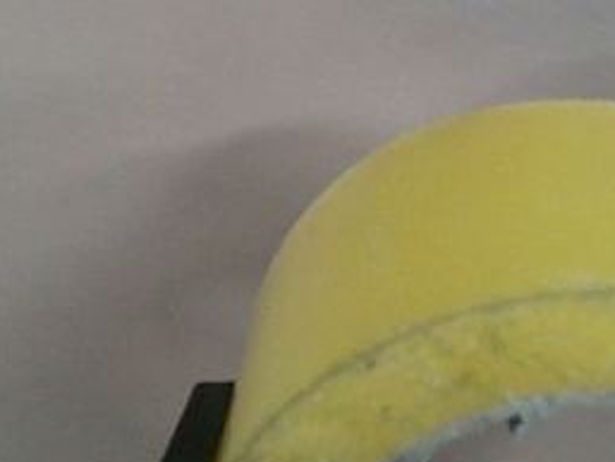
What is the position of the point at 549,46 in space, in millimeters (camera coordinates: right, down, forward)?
(61, -47, 228)

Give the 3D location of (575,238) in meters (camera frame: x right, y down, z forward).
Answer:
(0.031, 0.001, 0.108)

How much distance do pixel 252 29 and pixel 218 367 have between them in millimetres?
86

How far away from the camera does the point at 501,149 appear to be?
13.0 cm

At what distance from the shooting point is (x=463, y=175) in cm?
12.6

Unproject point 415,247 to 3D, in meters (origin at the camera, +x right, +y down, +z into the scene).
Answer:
(0.014, 0.002, 0.117)

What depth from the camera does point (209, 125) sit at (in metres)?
0.227

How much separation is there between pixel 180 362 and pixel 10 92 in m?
0.079

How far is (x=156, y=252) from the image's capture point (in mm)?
234

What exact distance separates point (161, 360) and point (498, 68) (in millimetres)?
113

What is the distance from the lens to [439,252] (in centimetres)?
11.4

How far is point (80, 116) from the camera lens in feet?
0.736

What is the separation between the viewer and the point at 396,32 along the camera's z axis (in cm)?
22.5

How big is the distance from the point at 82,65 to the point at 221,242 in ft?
0.180

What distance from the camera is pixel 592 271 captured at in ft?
0.334

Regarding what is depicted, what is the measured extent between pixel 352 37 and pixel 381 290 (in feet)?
0.407

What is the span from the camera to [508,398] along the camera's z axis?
0.107 meters

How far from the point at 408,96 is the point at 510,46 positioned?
29 millimetres
